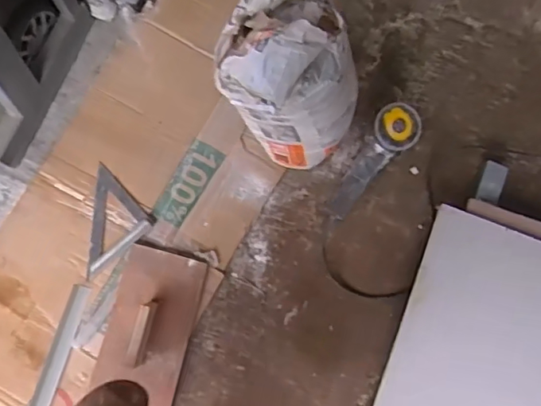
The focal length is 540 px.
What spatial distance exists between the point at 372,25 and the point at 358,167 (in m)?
0.38

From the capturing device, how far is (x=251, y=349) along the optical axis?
3.999ft

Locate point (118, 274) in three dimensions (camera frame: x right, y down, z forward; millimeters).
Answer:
(-340, 160, 1211)

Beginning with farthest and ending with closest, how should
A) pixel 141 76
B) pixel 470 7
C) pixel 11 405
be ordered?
pixel 470 7 > pixel 141 76 > pixel 11 405

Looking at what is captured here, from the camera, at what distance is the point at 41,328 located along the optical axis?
1.18 m

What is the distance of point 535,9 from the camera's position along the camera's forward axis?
144.5 cm

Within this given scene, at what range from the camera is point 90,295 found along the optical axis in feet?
3.93

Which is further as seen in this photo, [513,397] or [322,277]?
[513,397]

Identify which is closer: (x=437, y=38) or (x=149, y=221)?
(x=149, y=221)

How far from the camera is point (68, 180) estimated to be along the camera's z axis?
125.2cm

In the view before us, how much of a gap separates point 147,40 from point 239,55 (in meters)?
0.53

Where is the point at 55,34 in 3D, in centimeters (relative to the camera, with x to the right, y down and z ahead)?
(-49.2, -38.5, 123.4)

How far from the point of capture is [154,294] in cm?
121.0

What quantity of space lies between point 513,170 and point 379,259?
15.71 inches

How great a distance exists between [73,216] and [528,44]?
122.4cm

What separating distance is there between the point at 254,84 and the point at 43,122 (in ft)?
2.24

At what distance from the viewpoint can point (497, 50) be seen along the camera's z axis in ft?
4.63

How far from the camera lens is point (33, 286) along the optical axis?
121.6 centimetres

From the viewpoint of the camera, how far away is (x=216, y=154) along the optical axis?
50.09 inches

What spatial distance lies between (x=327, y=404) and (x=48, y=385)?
1.992 ft

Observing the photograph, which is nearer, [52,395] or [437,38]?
[52,395]

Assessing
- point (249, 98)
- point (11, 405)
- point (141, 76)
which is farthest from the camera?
point (141, 76)

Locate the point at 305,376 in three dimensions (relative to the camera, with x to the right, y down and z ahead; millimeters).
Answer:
(78, 390, 1215)
